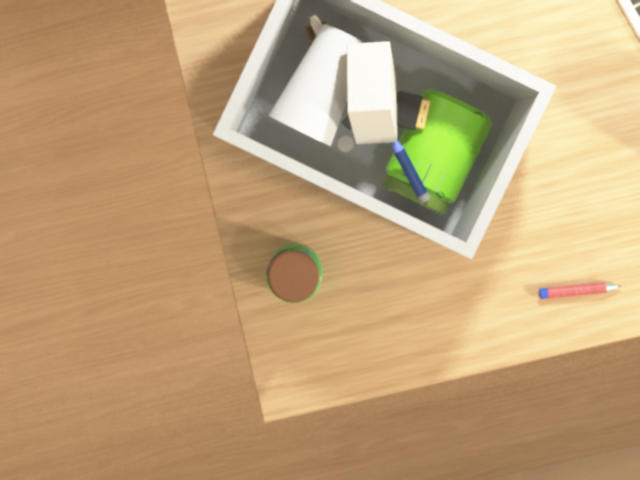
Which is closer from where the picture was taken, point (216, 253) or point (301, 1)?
point (301, 1)

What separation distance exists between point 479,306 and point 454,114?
0.24 m

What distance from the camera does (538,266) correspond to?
1621 millimetres

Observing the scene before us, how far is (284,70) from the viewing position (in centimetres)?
160.6

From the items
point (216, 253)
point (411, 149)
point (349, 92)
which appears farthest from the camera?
point (216, 253)

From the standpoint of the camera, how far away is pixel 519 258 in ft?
5.32

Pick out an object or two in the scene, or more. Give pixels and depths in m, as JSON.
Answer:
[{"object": "jar", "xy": [294, 273], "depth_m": 1.509}]

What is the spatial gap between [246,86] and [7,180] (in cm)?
121.4

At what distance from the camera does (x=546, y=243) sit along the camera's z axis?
1.62m

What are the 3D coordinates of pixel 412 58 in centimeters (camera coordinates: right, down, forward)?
(10.7, -21.0, 160.5)

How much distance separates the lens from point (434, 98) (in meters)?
1.53

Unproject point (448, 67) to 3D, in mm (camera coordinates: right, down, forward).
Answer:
(149, -200, 1606)

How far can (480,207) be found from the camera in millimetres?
1472

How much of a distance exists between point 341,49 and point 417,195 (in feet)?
0.60

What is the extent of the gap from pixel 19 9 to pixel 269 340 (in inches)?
45.74

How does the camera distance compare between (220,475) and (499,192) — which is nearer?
(499,192)

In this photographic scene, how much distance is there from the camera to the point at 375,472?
2.58 metres

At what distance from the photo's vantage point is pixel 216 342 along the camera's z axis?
256.3 cm
